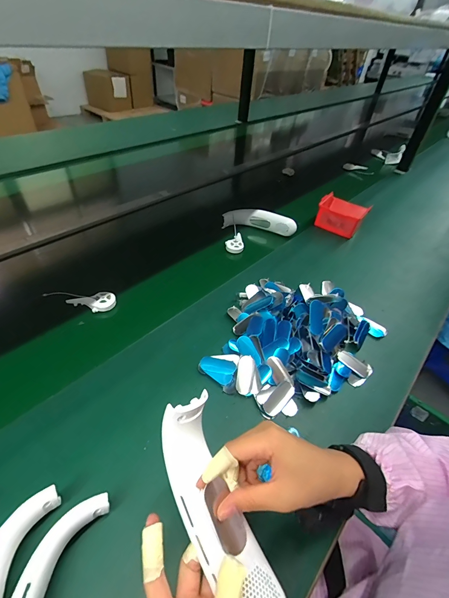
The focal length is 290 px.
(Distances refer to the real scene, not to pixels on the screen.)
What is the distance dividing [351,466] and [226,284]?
1.278 ft

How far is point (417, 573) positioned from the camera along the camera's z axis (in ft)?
0.759

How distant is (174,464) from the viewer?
0.265 meters

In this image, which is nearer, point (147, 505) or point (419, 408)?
point (147, 505)

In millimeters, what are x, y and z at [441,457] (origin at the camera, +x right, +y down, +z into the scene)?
(238, 174, 322)

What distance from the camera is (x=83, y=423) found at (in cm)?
38.9

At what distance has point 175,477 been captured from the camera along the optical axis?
26.5 centimetres

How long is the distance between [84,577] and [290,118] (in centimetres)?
271.5

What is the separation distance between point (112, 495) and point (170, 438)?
6.35 inches

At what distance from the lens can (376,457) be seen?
0.307m

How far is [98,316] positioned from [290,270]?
1.646 feet

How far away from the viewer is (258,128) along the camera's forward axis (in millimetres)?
2365

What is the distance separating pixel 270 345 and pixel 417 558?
11.23 inches

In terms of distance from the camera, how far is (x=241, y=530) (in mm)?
261

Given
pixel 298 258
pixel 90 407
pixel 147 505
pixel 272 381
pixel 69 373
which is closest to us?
pixel 147 505

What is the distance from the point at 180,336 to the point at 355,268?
20.10 inches

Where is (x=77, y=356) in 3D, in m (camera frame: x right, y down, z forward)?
(-0.270, 0.106, 0.542)

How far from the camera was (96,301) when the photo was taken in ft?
1.847

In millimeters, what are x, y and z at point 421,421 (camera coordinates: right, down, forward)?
(429, 266, 641)

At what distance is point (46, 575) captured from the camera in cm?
27.6

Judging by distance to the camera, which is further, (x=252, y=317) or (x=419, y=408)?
(x=419, y=408)

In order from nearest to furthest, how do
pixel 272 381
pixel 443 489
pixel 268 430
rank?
pixel 268 430 < pixel 443 489 < pixel 272 381

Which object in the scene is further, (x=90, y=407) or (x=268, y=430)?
(x=90, y=407)
